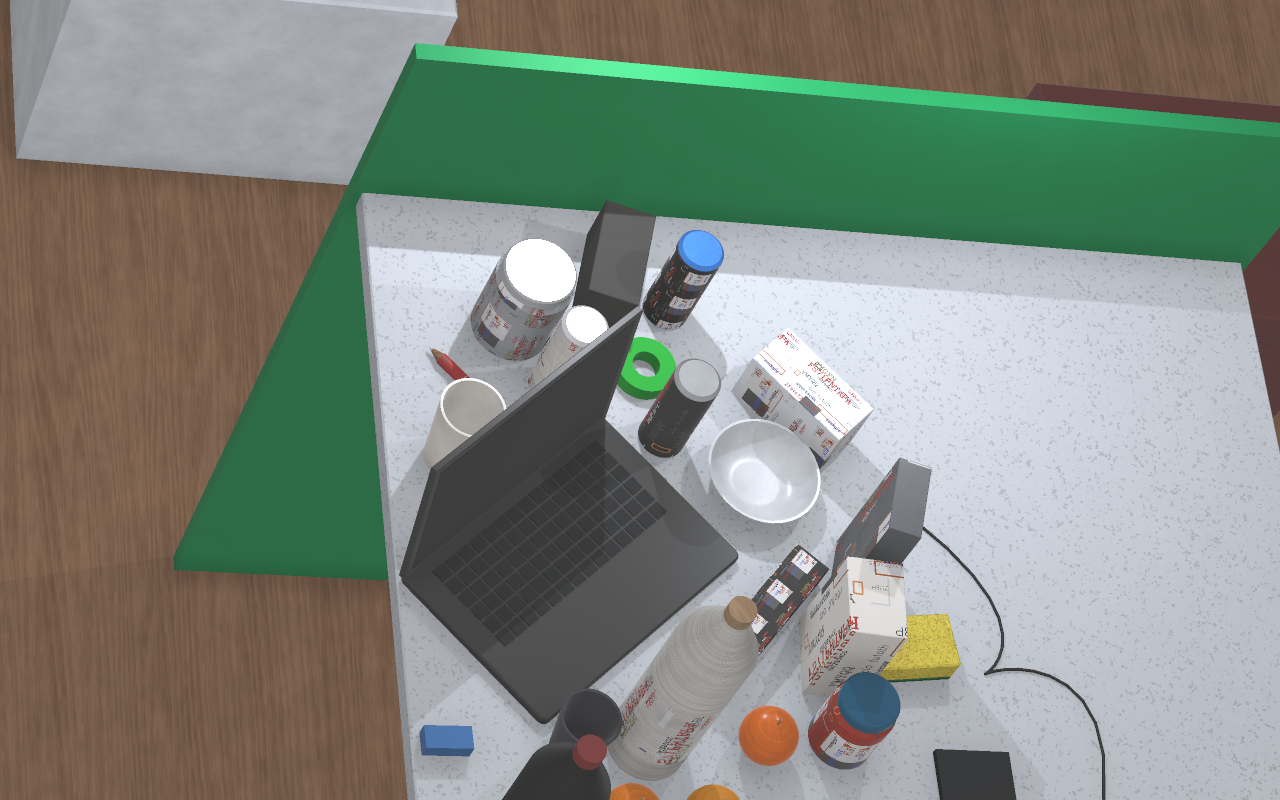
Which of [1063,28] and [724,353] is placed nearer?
[724,353]

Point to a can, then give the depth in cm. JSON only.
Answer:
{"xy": [679, 408], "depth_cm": 445.5}

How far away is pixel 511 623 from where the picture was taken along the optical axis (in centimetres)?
436.5

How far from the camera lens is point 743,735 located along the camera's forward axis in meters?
4.359

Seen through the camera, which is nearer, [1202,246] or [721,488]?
[721,488]

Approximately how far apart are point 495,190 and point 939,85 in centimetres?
165.0

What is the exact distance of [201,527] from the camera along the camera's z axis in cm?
524.2

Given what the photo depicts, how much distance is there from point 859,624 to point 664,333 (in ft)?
1.546

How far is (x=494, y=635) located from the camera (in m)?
4.352

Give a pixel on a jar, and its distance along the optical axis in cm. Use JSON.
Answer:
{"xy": [854, 720], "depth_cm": 433.4}

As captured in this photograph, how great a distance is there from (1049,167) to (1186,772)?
70.1 cm

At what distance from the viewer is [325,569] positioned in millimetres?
5380

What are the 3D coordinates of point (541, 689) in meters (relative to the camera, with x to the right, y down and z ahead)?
(-0.103, 0.302, 4.338)

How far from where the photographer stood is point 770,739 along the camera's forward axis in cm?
434.4

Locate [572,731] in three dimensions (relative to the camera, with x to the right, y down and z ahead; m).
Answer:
(-0.070, 0.345, 4.334)

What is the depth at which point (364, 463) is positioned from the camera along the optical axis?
514.1 cm

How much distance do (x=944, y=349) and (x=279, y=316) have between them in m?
1.181

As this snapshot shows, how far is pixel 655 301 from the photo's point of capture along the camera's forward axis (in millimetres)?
4599
